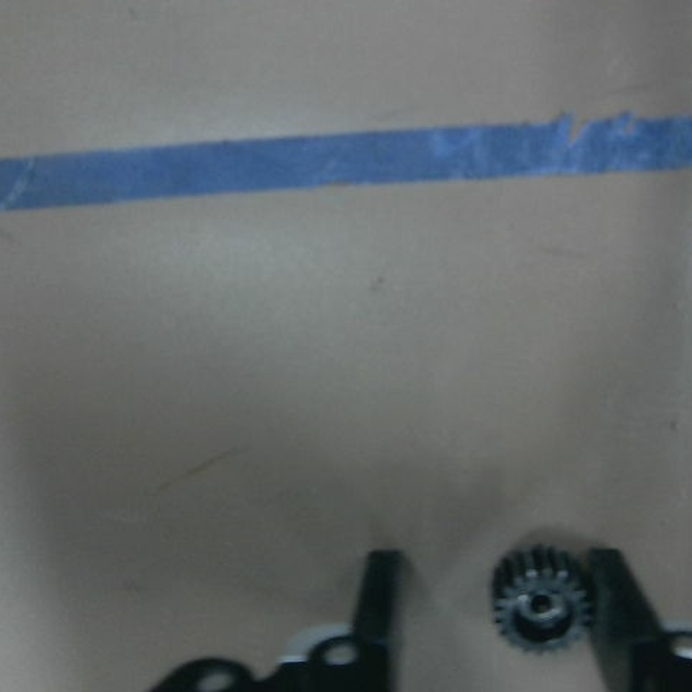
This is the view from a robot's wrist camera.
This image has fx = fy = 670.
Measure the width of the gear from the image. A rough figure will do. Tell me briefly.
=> 0.02 m
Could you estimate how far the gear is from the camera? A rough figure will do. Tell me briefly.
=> Approximately 0.15 m.
